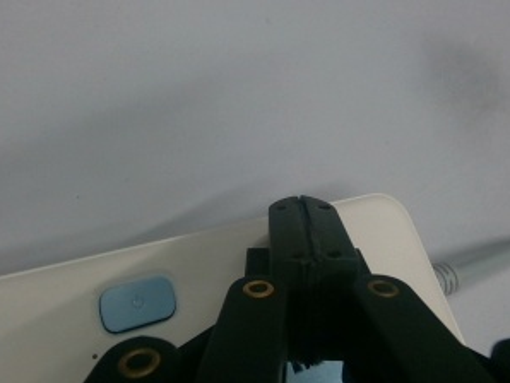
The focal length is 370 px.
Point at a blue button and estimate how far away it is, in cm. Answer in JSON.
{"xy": [139, 303], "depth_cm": 9.6}
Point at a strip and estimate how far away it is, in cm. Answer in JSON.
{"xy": [160, 276], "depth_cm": 10.0}
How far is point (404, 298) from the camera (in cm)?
7.0
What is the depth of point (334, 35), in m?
0.19
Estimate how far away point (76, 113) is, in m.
0.14
